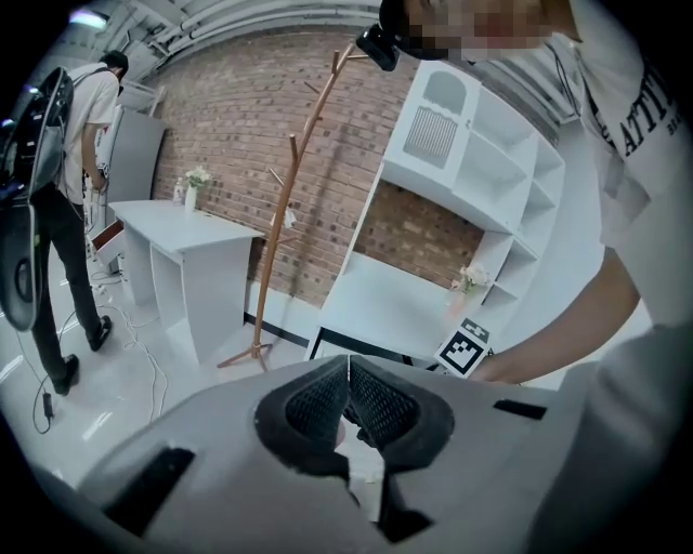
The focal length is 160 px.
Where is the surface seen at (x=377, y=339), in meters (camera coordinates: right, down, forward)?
(0.081, 0.157, 0.379)

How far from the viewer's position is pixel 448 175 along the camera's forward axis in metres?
0.506

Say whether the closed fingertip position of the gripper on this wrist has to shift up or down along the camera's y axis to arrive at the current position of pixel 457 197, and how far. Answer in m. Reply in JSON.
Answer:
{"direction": "up", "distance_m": 0.369}

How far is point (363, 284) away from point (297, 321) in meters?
0.692

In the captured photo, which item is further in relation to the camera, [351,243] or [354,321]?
[351,243]

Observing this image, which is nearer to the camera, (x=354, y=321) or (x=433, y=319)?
(x=354, y=321)

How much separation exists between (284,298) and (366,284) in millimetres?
660

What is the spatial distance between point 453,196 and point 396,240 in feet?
1.301

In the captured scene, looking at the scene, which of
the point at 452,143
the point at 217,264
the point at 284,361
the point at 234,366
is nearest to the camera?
the point at 452,143

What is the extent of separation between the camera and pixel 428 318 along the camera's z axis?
1.980ft

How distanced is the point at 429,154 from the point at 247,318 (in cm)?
150.7

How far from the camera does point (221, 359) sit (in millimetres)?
809

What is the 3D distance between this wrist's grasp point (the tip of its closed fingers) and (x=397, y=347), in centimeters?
32.1

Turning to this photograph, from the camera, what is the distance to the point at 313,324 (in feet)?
3.749

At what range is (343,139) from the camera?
76.3 cm

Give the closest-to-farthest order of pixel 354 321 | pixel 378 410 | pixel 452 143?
pixel 378 410, pixel 354 321, pixel 452 143

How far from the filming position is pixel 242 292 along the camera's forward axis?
97.2 centimetres

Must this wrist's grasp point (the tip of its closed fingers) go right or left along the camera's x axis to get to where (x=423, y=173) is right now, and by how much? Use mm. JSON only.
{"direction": "right", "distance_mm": 288}

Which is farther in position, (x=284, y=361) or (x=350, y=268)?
(x=284, y=361)

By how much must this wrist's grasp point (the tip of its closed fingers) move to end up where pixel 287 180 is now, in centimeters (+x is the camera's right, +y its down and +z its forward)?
(-20.6, -38.6, 39.9)

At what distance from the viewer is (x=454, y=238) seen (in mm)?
864

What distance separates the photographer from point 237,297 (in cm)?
93.4

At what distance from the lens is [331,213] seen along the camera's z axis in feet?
2.981

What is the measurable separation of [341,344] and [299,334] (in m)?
0.801

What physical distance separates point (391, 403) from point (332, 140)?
42.99 inches

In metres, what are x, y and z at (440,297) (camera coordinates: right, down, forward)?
(0.541, 0.124, 0.842)

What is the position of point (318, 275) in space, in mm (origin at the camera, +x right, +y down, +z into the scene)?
(-162, 2, 1035)
